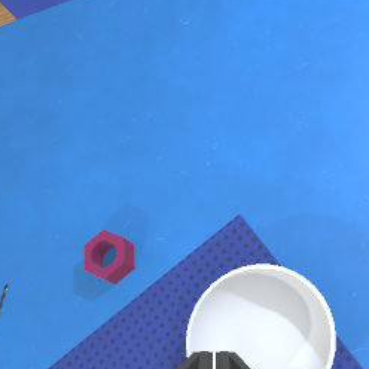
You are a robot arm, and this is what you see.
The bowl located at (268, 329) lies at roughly 45.6 cm from the camera.
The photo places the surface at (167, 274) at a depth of 51.0 cm.
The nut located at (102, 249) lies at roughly 53.5 cm from the camera.
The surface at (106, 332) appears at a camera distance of 51.1 cm.
